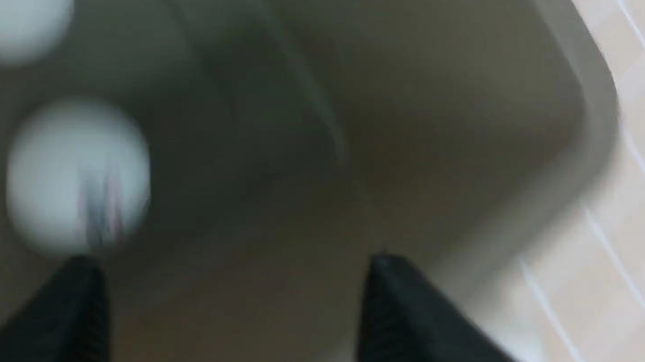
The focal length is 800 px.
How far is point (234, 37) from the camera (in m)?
0.285
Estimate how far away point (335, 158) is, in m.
0.297
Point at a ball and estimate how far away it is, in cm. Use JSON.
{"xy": [80, 156], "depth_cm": 24.9}
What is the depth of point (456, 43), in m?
0.259
